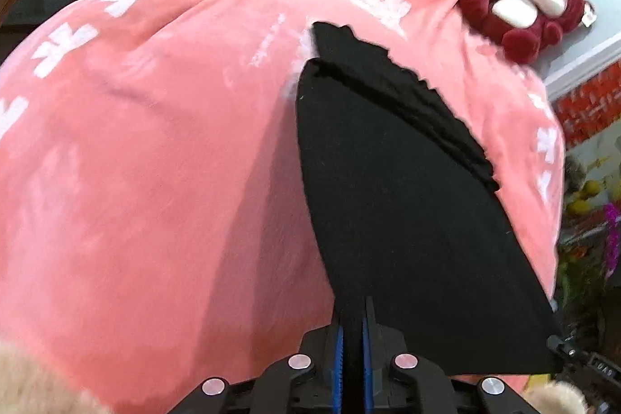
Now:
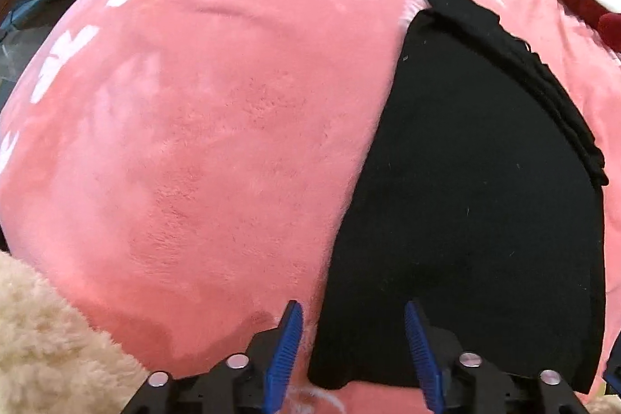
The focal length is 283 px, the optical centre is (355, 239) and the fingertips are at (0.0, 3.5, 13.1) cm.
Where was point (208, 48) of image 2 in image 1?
[119, 140]
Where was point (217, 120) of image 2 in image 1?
[132, 215]
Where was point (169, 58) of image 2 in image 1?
[87, 150]
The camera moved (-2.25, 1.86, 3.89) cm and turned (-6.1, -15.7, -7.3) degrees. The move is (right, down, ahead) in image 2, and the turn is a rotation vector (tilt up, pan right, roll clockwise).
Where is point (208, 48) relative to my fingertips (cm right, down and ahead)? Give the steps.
In image 1: (119, 140)
Lens distortion: too large to triangulate
Estimated depth ≈ 14.4 cm
Right of the camera ≈ -10.3 cm
Down from the camera ≈ -13.3 cm
Offset = (right, down, depth) - fingertips = (-10.3, -13.3, 14.4) - (0.0, 3.5, 13.1) = (-10.3, -16.8, 1.3) cm
Between the fingers? no
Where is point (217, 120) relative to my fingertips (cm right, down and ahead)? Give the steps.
In image 1: (132, 215)
Lens distortion: too large to triangulate
Estimated depth ≈ 13.7 cm
Right of the camera ≈ -7.9 cm
Down from the camera ≈ -6.8 cm
Offset = (right, down, depth) - fingertips = (-7.9, -6.8, 13.7) - (0.0, 3.5, 13.1) = (-7.9, -10.3, 0.6) cm
Between the fingers? no
